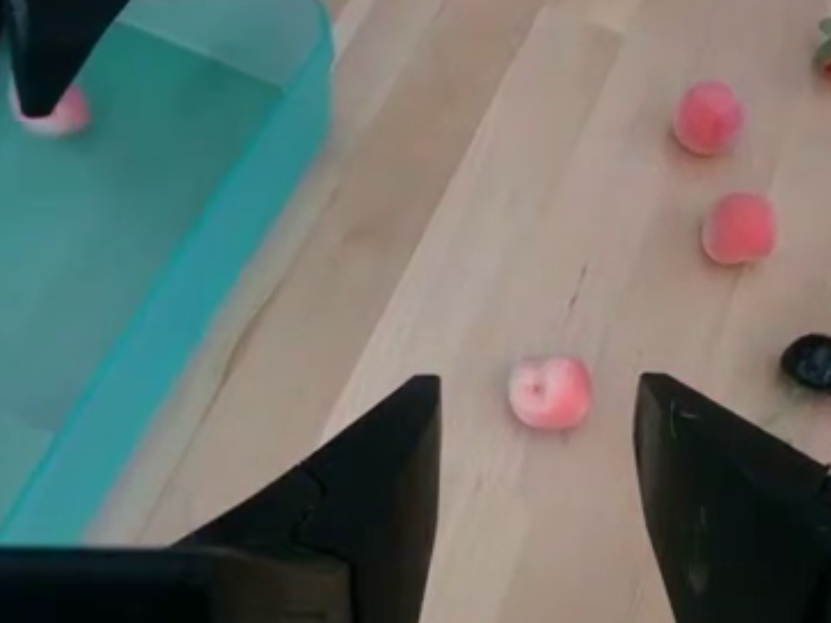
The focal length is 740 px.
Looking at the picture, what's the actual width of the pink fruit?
Looks like 3.3cm.
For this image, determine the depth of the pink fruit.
Maybe 29.3cm.
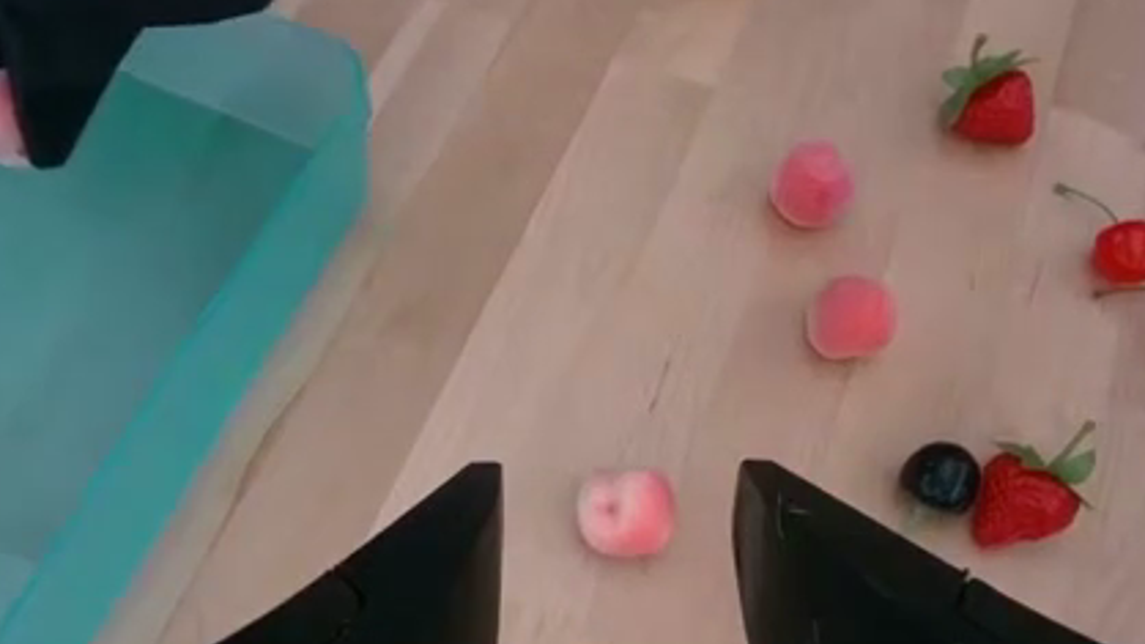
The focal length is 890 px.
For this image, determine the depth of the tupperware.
Maybe 33.1cm.
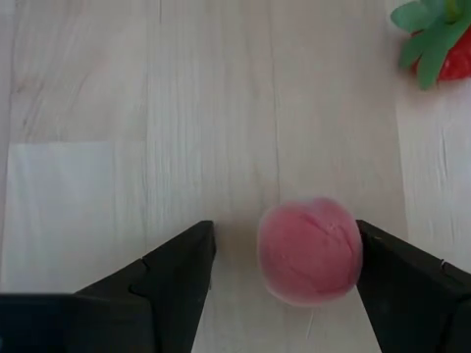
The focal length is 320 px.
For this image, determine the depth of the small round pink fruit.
Maybe 8.7cm.
